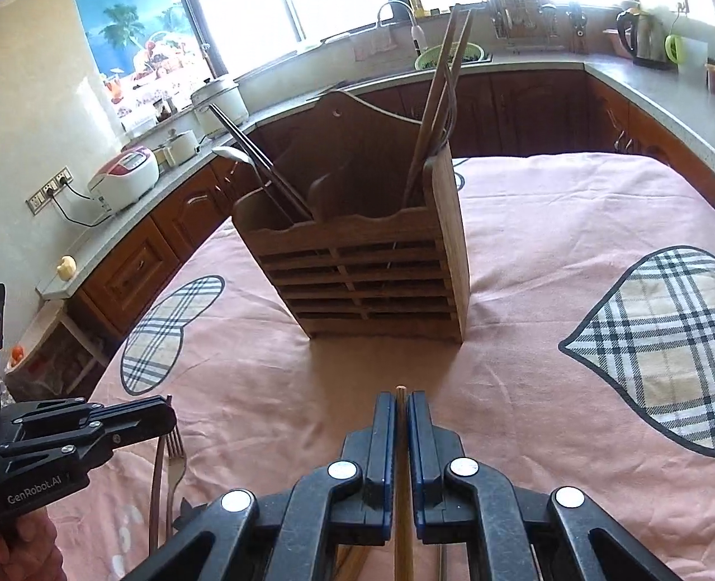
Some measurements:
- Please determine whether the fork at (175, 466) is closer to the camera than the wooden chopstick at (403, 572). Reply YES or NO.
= NO
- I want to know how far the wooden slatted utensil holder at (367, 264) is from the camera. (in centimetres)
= 22.5
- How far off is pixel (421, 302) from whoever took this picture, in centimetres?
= 23.2
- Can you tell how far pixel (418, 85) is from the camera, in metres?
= 1.116
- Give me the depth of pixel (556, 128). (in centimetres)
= 102.2
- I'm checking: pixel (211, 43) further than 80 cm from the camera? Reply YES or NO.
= YES
